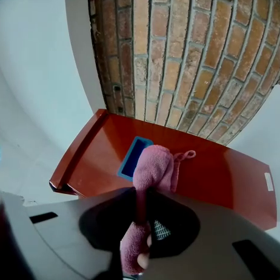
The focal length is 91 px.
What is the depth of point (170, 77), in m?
0.288
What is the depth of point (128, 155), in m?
0.146
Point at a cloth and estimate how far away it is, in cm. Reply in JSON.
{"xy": [156, 167], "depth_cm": 10.4}
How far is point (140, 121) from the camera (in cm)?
19.9
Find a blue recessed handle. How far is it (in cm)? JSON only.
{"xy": [134, 156], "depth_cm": 14.9}
